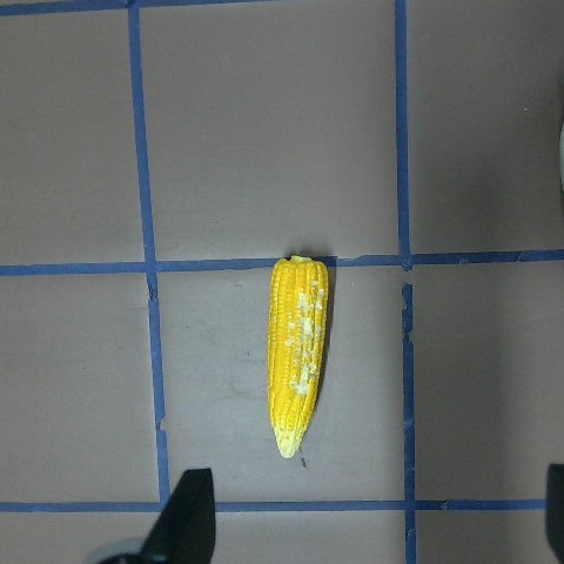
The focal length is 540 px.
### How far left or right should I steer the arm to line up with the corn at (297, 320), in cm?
left 4.5 cm

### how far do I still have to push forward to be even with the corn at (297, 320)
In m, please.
approximately 0.302 m

